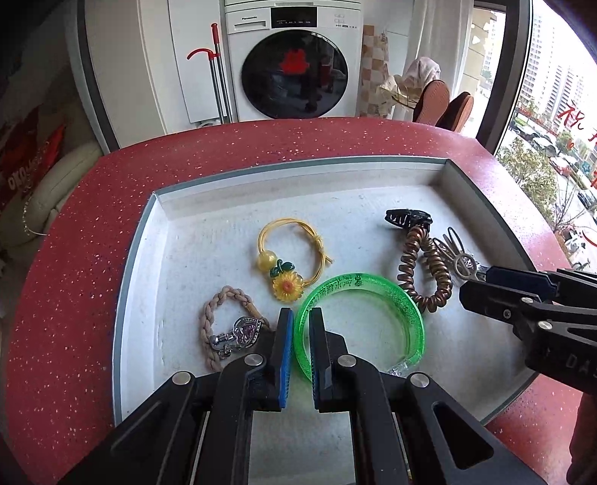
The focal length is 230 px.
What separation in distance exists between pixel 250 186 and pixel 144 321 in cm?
13.2

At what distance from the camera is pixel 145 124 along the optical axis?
722 mm

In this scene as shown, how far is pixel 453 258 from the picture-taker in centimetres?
14.6

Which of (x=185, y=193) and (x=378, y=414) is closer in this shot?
(x=378, y=414)

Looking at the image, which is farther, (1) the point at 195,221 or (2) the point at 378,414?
(1) the point at 195,221

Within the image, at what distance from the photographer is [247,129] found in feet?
1.032

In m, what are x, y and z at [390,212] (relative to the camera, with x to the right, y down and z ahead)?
(0.071, -0.024, 0.171)

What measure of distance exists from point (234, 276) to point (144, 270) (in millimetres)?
68

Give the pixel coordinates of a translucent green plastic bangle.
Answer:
(375,295)

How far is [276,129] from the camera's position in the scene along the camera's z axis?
1.018 ft

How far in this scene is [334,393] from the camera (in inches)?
2.45

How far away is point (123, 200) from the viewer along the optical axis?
227 mm

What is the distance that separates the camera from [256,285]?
0.150m

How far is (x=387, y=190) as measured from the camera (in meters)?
0.211

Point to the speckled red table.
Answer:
(73, 242)

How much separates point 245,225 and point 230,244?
20 millimetres

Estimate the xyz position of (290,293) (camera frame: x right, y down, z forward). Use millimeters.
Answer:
(-5, 31, 138)

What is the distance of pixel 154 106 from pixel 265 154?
802mm

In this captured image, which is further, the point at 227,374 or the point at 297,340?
the point at 297,340
